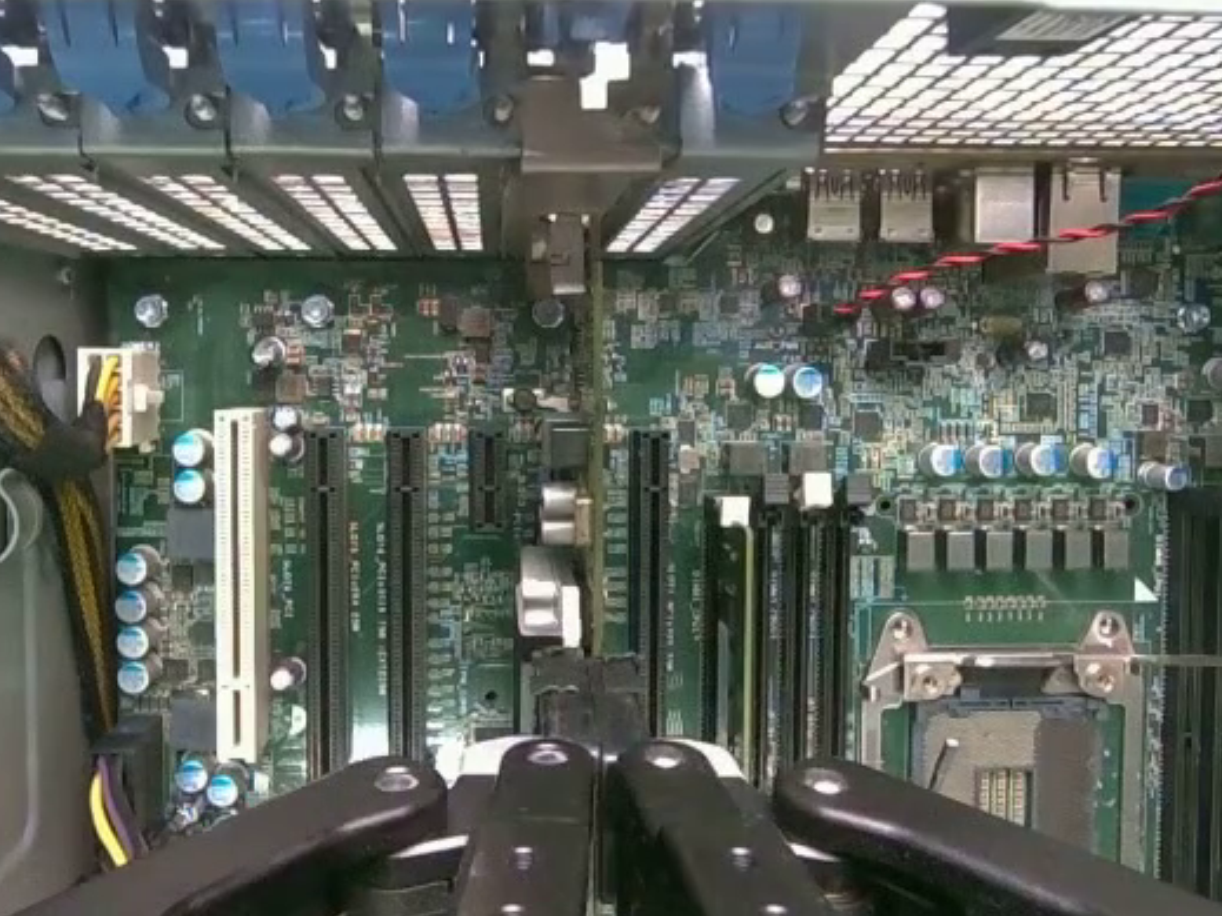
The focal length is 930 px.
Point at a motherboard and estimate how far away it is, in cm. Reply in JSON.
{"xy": [869, 533], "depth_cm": 24.1}
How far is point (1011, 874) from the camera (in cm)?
8.4
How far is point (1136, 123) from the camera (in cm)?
18.5
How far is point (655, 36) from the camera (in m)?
0.126
